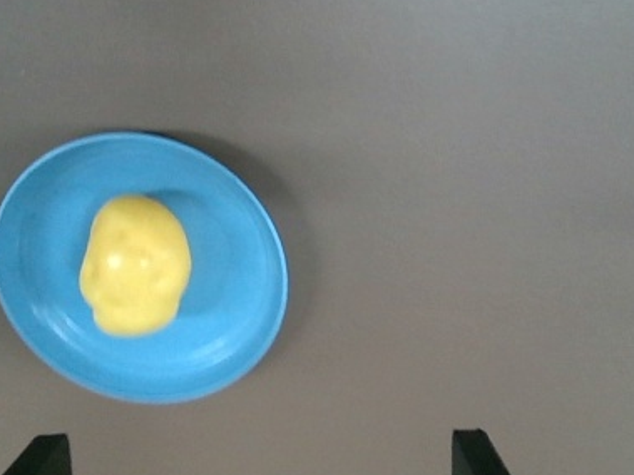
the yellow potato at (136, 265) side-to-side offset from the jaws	9 cm to the left
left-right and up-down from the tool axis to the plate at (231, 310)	4 cm to the left, then 4 cm down
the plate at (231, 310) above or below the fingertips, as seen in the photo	above
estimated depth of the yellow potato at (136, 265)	39 cm
